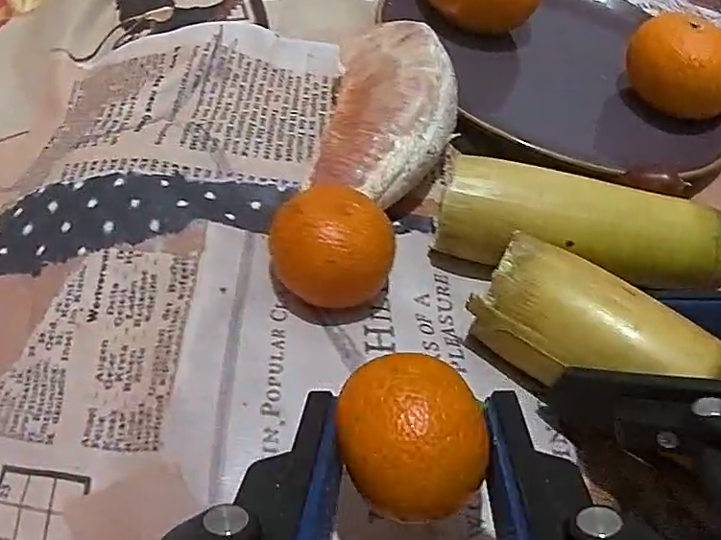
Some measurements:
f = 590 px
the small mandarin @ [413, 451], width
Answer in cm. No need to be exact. 3 centimeters
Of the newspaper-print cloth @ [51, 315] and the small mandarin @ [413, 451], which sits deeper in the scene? The newspaper-print cloth
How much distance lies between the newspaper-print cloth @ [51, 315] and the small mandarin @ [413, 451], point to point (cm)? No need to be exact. 13 centimeters
